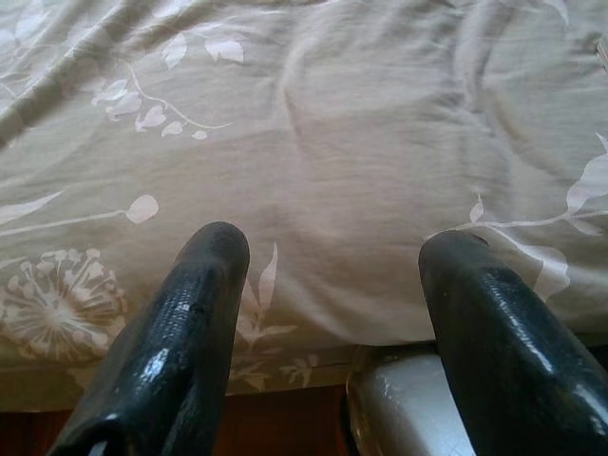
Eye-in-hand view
Which is further into the scene, the spot at pixel [96, 88] or the spot at pixel [167, 205]?
spot at pixel [96, 88]

For this image, determine the depth of the spot at pixel [451, 220]. Answer in millimeters. No need to be exact.
253

Give me the direct distance from the spot at pixel [451, 220] to the spot at pixel [427, 149]. Answer in millimeters. No need to be exact.
56

How far is the spot at pixel [167, 205] to the spot at pixel [96, 88], in millimeters? No need to be exact.
126

i need the depth for the spot at pixel [137, 62]
Answer in millimeters. No need to be exact.
315

In this picture, how far from the camera is the spot at pixel [17, 364], in millimeters? No need to be exact.
271

Tell me the distance from the viewpoint to the spot at pixel [427, 149]. Answer in millimeters. No need to be exact.
273

From this vantage point, how far off is the spot at pixel [194, 93], in millimeters? No need to be exact.
301

